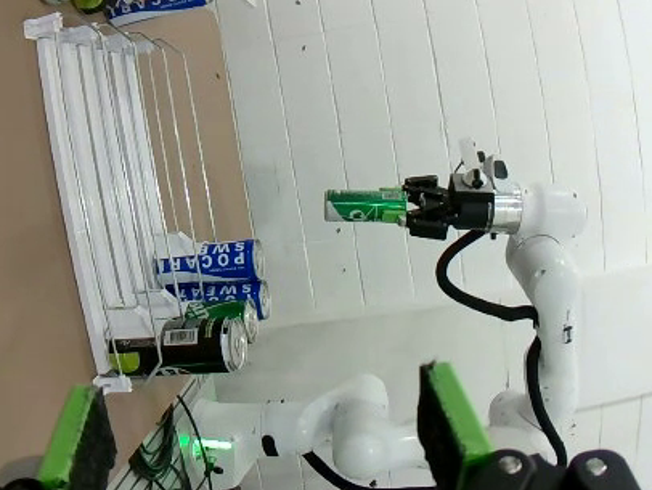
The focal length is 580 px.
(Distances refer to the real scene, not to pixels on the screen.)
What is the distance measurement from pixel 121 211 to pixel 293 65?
4.981 ft

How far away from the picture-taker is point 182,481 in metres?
1.033

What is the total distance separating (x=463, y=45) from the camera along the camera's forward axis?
1949 millimetres

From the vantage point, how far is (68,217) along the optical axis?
1.723 ft

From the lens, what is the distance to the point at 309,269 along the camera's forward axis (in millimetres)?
2153

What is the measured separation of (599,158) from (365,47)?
95.0cm

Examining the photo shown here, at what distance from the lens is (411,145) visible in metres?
2.036

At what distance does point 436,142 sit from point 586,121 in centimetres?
57.4

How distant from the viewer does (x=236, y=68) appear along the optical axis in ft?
6.675

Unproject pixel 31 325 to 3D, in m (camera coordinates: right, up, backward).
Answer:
(-0.252, -0.073, -0.456)

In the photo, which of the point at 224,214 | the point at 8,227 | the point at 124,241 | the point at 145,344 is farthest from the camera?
the point at 224,214

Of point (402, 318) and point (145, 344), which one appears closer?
point (145, 344)

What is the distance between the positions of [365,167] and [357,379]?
107.4 centimetres

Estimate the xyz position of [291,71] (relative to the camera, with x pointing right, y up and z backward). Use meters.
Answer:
(-0.119, 0.621, -2.025)

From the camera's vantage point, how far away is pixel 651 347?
6.699 feet

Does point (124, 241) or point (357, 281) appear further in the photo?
point (357, 281)

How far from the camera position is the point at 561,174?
1990mm
